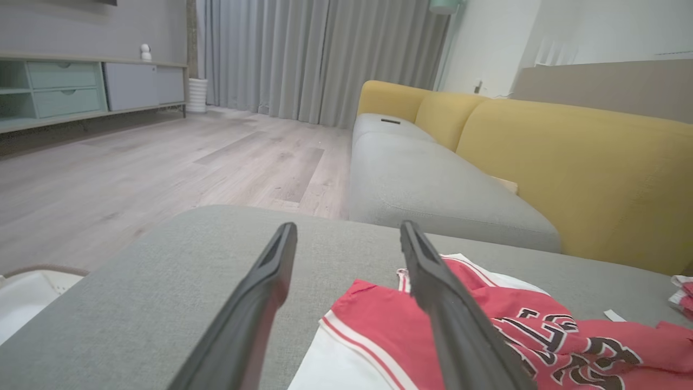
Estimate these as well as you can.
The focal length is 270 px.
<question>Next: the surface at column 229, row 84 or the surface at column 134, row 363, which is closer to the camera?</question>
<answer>The surface at column 134, row 363.</answer>
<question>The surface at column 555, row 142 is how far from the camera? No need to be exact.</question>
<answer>870 mm.</answer>
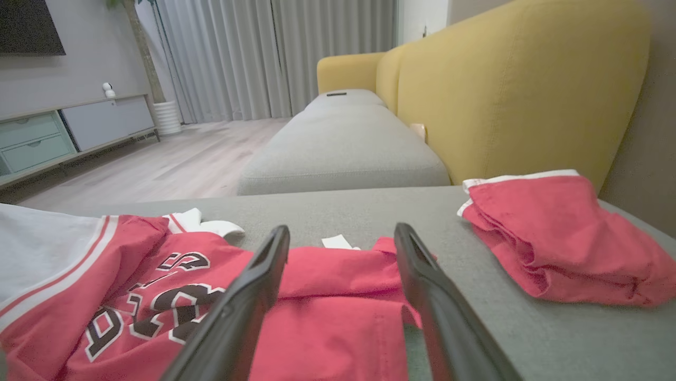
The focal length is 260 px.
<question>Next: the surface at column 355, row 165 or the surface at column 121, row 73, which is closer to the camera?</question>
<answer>The surface at column 355, row 165.</answer>
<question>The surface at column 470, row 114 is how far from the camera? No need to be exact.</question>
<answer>585 mm.</answer>
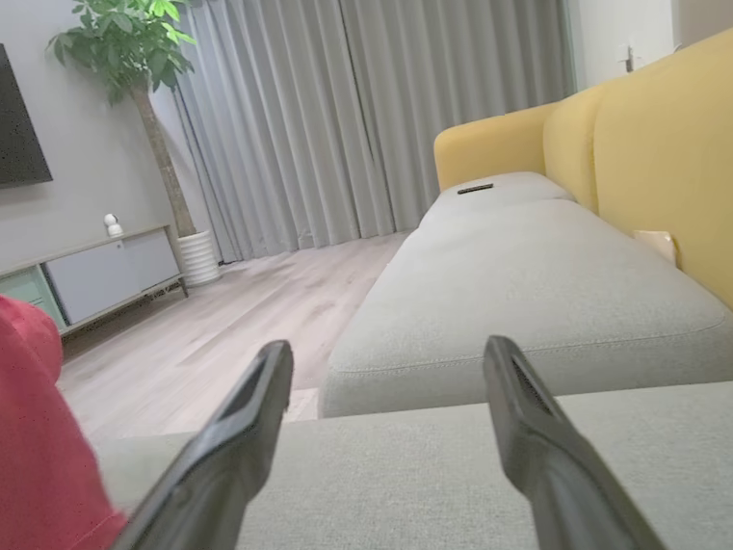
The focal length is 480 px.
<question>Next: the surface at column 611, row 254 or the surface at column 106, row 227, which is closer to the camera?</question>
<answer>The surface at column 611, row 254.</answer>
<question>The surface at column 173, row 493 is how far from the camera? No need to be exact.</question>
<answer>69 mm.</answer>
